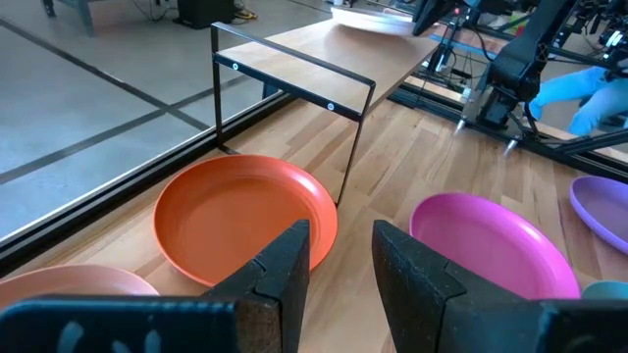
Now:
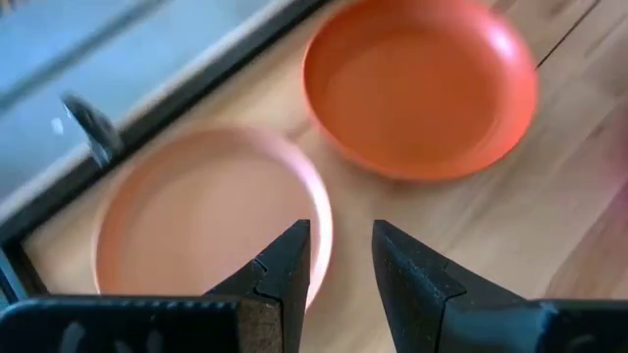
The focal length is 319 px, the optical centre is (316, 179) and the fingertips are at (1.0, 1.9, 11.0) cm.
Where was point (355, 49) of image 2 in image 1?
[200, 198]
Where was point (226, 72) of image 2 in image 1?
[74, 223]
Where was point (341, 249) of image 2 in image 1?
out of view
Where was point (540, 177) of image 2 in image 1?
[354, 280]
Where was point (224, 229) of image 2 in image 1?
out of view
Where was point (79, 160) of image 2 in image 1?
out of view
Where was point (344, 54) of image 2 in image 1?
[191, 203]
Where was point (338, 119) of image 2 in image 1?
[186, 253]
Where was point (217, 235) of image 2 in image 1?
out of view
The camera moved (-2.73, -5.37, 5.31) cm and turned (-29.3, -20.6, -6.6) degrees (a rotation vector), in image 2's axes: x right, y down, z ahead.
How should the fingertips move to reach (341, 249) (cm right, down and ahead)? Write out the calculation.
Match in image 1: out of view, so can't triangulate
Estimated depth ≈ 25.4 cm
Right of the camera = (x - centre x) · depth / focal length = (341 - 316) · 25.4 / 319 = 2.0 cm
Down from the camera = (y - centre y) · depth / focal length = (249 - 179) · 25.4 / 319 = 5.6 cm
From the fingertips = (right, down, depth) - fingertips = (2.0, 5.6, 25.4) - (1.0, 1.9, 11.0) = (1.0, 3.7, 14.4) cm
Between the fingers? no
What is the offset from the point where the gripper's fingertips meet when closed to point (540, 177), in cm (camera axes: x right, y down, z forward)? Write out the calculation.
Match in image 1: (354, 280)
Lens distortion: small
Corrected for the turn = (354, 280) rotated by (29.3, 20.6, 6.6) degrees = (477, 124)
Shift in x = 477 - 540 = -63 px
Pixels from centre = 477 - 316 = 161 px
Depth = (focal length · move right - pixels from centre · move ahead) / shift = (319 · (-2.73) - 161 · 5.31) / (-63) = (-870.87 - 854.91) / (-63) = -1725.78 / (-63) = 27.4 cm
Right of the camera ≈ 19.5 cm
Down from the camera ≈ -0.1 cm
From the fingertips = (right, down, depth) - fingertips = (19.5, -0.1, 27.4) - (1.0, 1.9, 11.0) = (18.5, -2.0, 16.4) cm
Between the fingers? no
